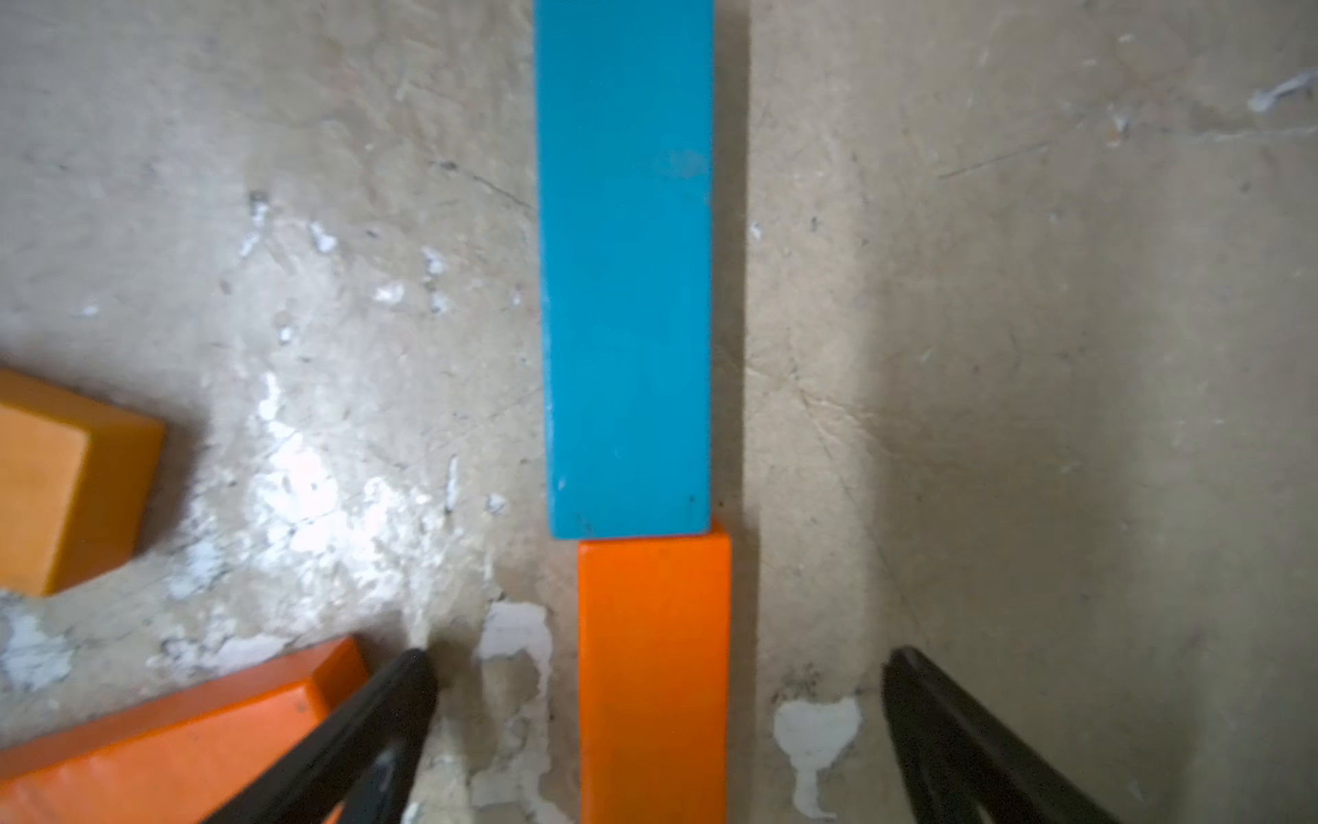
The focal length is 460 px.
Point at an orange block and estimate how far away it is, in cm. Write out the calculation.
Pixel: (652, 585)
Opposite edges: (579, 674), (727, 674)
Apparent span = 727 − 579 = 148 px
Physical span ≈ 2.8 cm
Distance from the camera = focal length × physical span / apparent span = 460 × 2.8 / 148 = 8.7 cm
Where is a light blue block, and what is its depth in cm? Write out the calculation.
Pixel: (625, 55)
Opposite edges: (541, 269), (710, 269)
Apparent span = 710 − 541 = 169 px
Physical span ≈ 2.8 cm
Distance from the camera = focal length × physical span / apparent span = 460 × 2.8 / 169 = 7.6 cm
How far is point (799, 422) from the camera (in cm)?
10.0
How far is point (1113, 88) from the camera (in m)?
0.098
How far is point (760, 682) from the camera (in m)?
0.106
